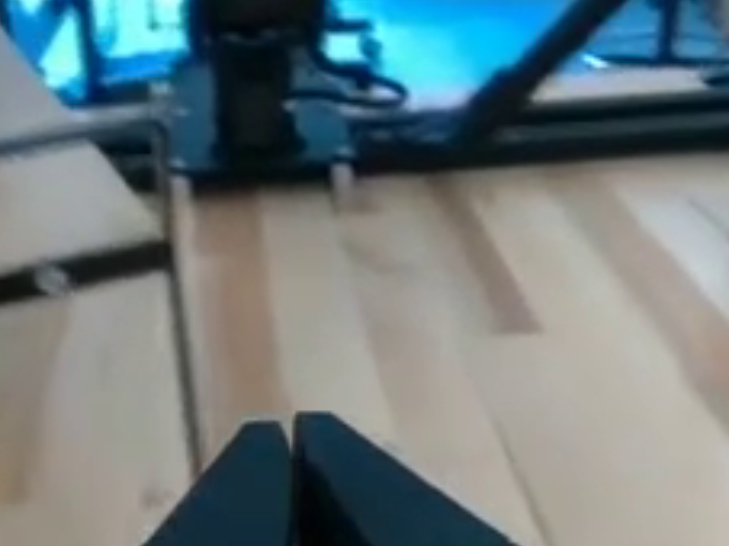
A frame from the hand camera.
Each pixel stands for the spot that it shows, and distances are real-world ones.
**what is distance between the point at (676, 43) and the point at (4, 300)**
324 cm

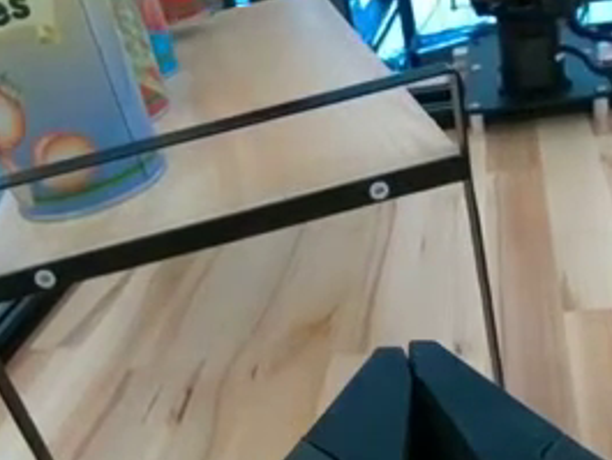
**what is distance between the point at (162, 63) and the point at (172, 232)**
22 cm

